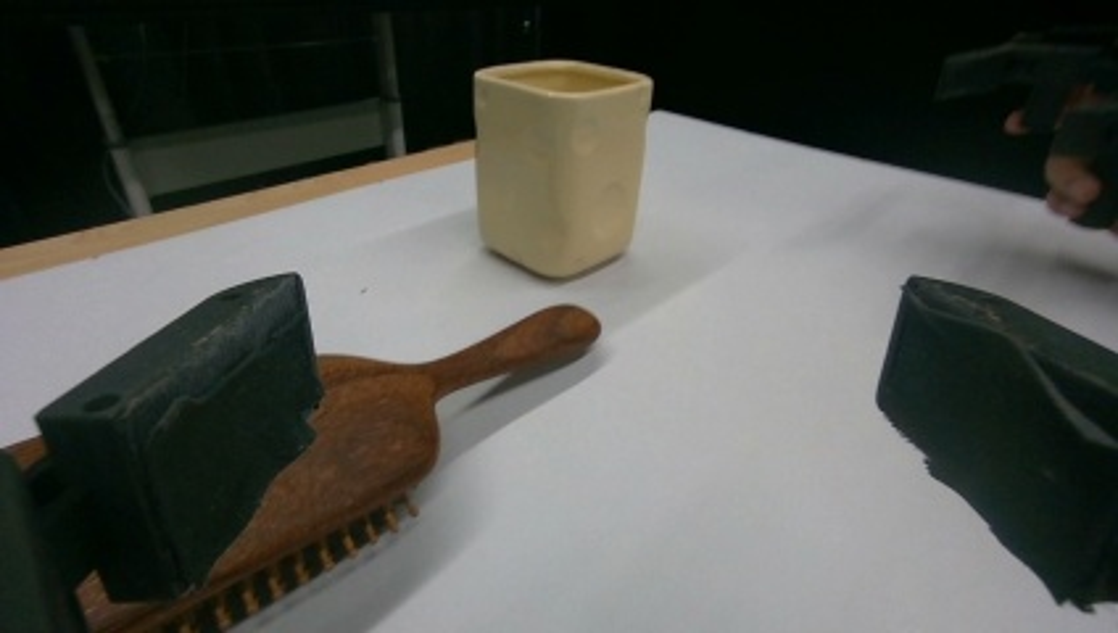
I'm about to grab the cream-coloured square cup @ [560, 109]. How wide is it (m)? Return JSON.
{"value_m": 0.099}
